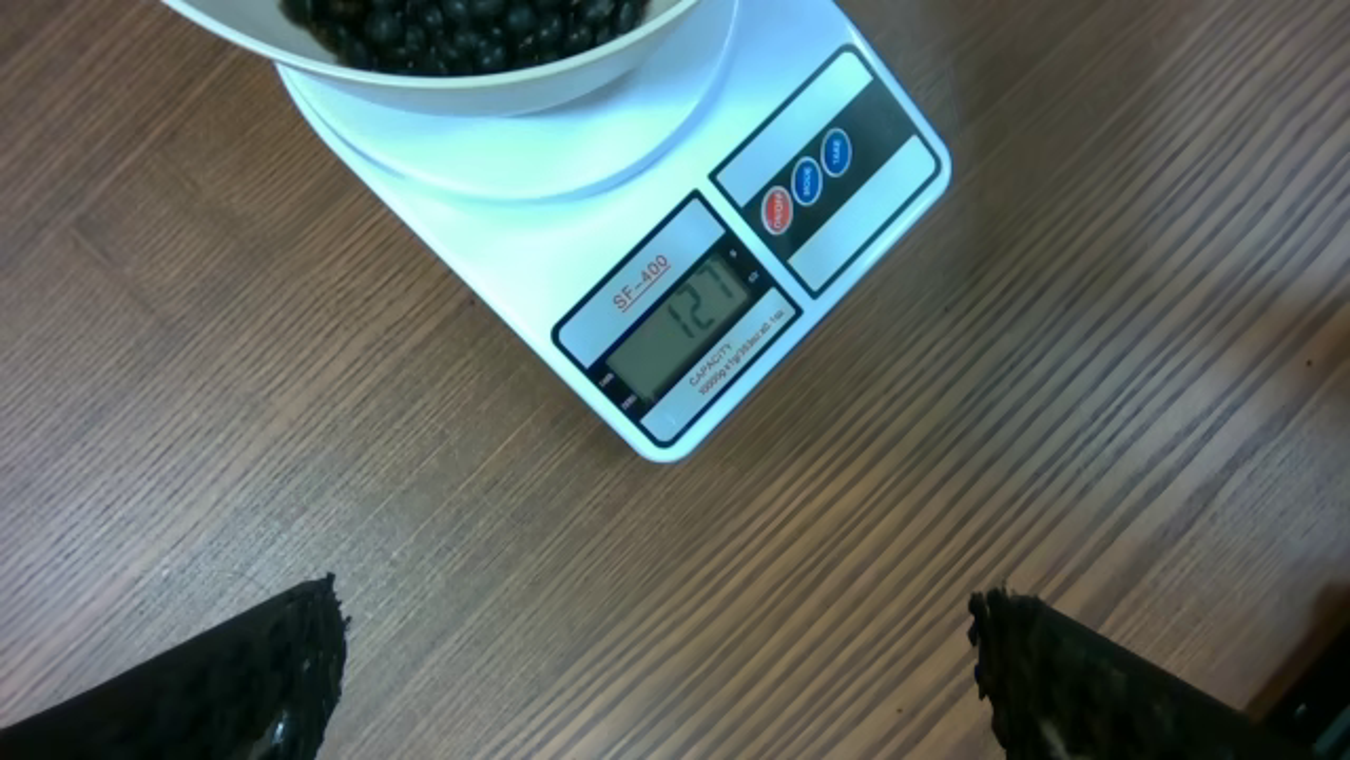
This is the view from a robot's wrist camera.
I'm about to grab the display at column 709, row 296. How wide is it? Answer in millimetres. 20 millimetres
